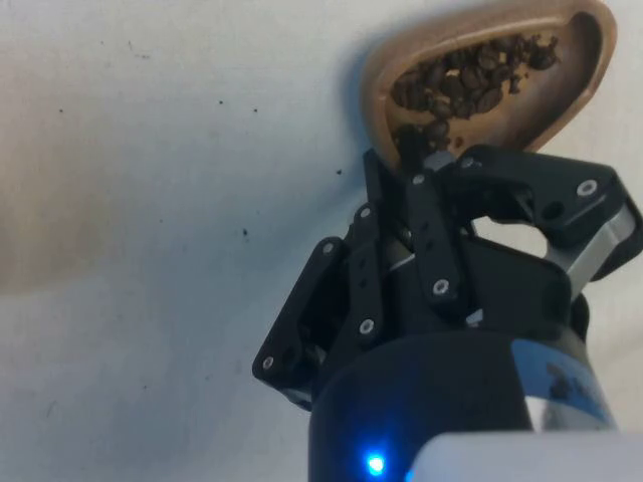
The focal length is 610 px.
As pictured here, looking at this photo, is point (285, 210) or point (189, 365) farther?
point (189, 365)

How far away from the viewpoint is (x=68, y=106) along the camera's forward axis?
232 millimetres

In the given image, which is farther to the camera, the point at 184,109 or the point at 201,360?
the point at 201,360

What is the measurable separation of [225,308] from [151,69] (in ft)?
0.400

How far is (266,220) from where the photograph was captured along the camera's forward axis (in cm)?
27.5

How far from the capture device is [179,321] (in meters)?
0.303

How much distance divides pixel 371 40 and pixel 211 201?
0.309ft

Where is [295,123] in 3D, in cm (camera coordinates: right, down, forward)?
(-1.1, -5.2, 24.9)

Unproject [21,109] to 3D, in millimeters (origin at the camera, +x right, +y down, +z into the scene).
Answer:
(-113, -53, 231)

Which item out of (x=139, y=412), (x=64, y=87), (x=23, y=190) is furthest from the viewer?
(x=139, y=412)

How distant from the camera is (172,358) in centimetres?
31.7

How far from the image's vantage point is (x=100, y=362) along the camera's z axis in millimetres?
311

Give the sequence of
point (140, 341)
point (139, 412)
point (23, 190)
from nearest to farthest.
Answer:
point (23, 190) → point (140, 341) → point (139, 412)

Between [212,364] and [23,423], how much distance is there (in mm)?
106

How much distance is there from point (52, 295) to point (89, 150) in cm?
7.9

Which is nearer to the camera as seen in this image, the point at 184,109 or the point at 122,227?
the point at 184,109

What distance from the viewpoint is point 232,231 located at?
276mm

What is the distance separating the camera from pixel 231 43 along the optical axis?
0.227 meters

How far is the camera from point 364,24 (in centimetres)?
23.0

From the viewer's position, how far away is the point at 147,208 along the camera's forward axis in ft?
0.862

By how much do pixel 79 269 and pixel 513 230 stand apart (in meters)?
0.210

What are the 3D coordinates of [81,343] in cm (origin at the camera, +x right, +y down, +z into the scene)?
(-11.9, 4.5, 30.2)

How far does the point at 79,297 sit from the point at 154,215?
0.058 metres
